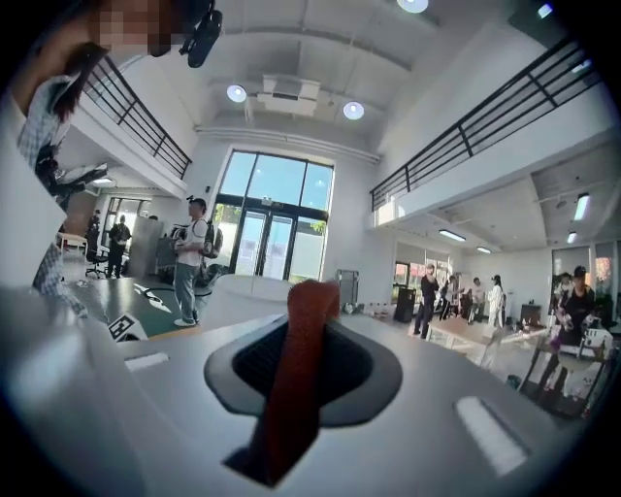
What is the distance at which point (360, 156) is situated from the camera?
4.058m

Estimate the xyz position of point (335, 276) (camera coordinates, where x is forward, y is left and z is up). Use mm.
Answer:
(3795, -686, -812)

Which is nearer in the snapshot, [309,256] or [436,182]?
[436,182]

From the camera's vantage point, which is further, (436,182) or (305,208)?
(305,208)

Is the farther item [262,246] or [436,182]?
[262,246]

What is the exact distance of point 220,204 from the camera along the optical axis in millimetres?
3857

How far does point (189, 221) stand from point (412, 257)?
689.9 cm

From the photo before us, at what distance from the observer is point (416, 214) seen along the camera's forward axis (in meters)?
2.362

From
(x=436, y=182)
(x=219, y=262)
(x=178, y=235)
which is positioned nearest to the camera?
(x=436, y=182)

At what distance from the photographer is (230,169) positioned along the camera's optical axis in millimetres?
3991

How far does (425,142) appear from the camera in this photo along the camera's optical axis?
212.4cm

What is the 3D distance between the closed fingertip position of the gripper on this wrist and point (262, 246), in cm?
404.4

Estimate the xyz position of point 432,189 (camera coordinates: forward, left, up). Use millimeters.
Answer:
(1899, -2010, 912)

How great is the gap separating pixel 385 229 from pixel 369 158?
2.305m

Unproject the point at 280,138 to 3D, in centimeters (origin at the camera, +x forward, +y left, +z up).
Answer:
(378.7, 84.8, 321.3)

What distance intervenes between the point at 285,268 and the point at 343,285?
1605 mm

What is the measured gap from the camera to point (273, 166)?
13.781 ft

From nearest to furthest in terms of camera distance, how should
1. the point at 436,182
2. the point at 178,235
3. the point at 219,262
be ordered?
the point at 436,182 < the point at 178,235 < the point at 219,262

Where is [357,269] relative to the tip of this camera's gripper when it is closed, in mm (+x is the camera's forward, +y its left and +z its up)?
(3796, -1338, -606)

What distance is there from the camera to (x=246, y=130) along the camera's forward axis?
354.5cm

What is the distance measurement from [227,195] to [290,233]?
2.210 meters

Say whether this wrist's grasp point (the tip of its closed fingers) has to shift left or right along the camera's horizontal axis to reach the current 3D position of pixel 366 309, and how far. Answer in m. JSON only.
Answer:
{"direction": "right", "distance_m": 1.522}

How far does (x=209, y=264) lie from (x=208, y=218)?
50.30 inches

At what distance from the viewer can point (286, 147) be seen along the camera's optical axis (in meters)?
4.028

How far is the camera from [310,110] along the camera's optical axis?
3079 millimetres

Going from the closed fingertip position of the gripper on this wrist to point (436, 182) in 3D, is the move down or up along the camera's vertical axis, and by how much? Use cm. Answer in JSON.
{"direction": "up", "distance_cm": 107.1}

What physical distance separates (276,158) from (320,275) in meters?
3.845
